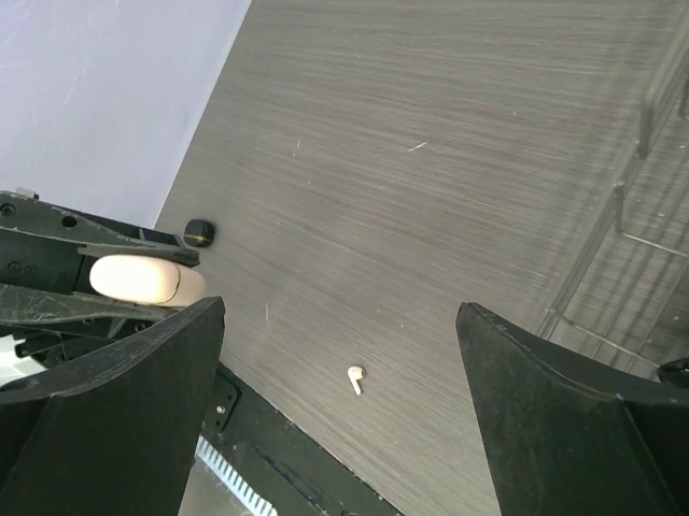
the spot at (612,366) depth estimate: 0.37 meters
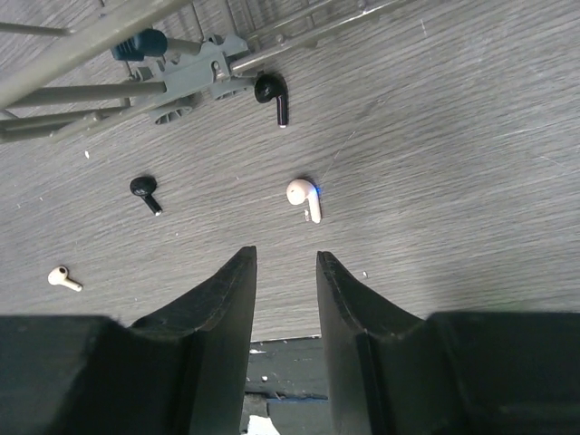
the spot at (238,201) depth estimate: 0.25 meters
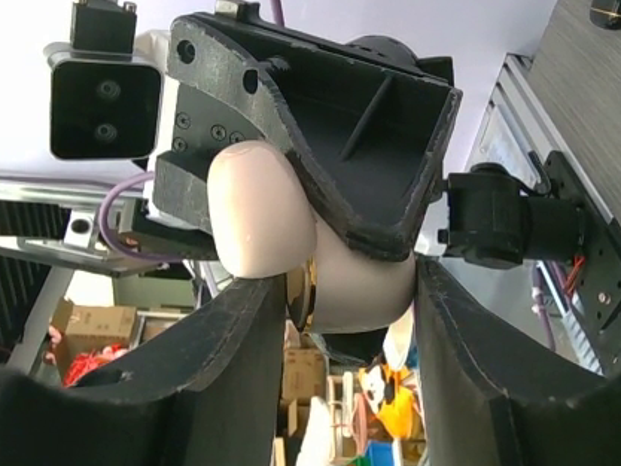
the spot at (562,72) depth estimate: 0.61 meters
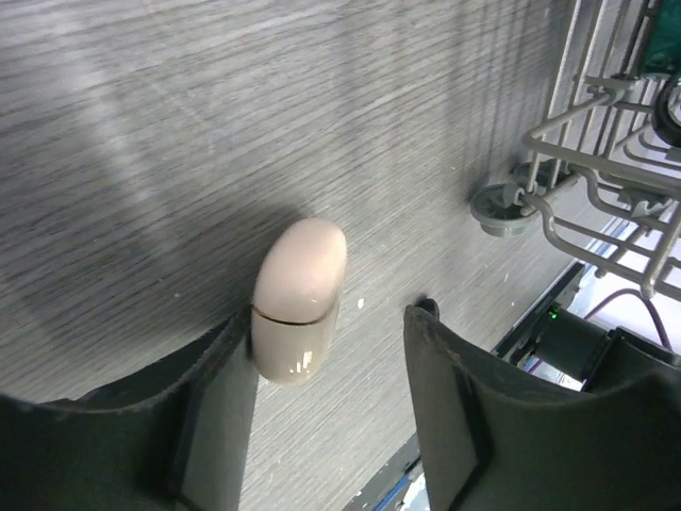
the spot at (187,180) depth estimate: 0.11 meters
